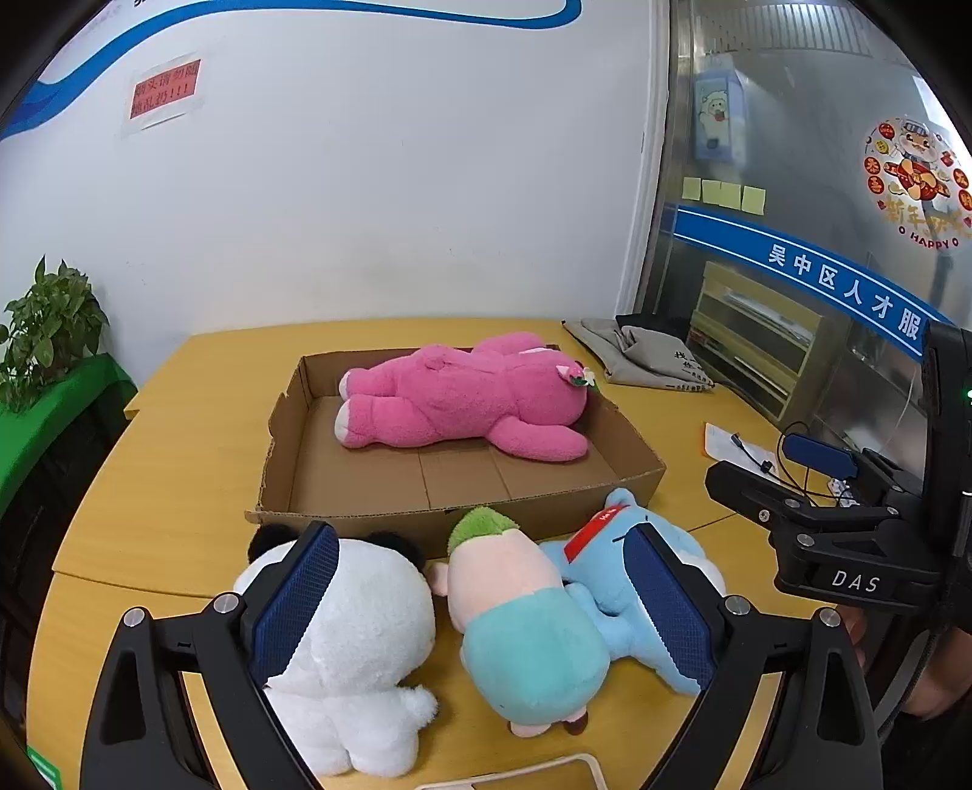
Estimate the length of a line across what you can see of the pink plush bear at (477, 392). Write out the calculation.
Real size ≈ 39.5 cm
Endpoints: (339, 384), (587, 400)
Apparent size = √((587 - 339)² + (400 - 384)²) = 249 px
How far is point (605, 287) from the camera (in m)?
1.19
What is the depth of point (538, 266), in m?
1.09
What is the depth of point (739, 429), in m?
0.73
